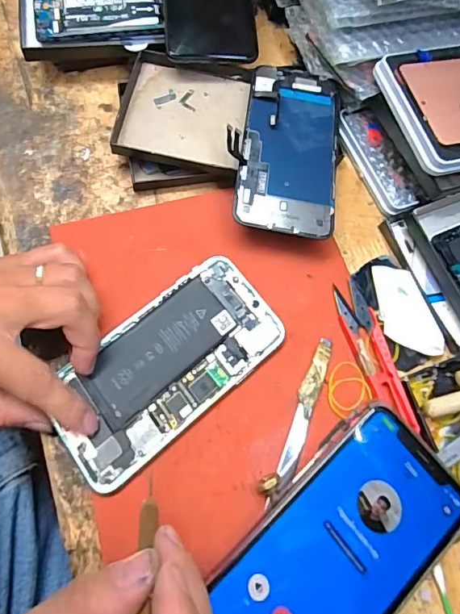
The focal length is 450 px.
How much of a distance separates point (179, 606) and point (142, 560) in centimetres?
3.5

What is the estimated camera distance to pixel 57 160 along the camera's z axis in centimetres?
33.0

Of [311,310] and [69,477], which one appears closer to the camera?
[69,477]

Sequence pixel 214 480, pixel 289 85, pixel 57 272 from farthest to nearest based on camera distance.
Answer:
pixel 289 85
pixel 214 480
pixel 57 272

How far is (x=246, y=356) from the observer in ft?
1.026

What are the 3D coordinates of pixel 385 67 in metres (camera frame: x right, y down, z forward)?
(0.116, -0.179, 0.309)

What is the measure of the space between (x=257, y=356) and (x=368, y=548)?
0.371 feet

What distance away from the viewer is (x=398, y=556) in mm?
287

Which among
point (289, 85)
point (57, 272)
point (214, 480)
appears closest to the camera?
point (57, 272)

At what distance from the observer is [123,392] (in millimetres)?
296

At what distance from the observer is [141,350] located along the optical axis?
0.302m

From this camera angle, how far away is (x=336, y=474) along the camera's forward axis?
0.290 metres

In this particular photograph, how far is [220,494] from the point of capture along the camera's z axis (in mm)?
299

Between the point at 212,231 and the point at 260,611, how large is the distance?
0.213 metres

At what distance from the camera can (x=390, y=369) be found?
12.68 inches

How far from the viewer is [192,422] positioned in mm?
301

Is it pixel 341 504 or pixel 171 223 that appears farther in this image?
pixel 171 223

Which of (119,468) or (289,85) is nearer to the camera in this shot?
(119,468)

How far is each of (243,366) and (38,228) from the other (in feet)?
0.574

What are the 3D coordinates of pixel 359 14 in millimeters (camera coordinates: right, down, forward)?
(94, -211, 289)

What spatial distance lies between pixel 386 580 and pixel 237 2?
385 mm

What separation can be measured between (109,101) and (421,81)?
0.807ft

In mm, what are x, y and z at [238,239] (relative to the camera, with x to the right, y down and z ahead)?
(6, -53, 325)
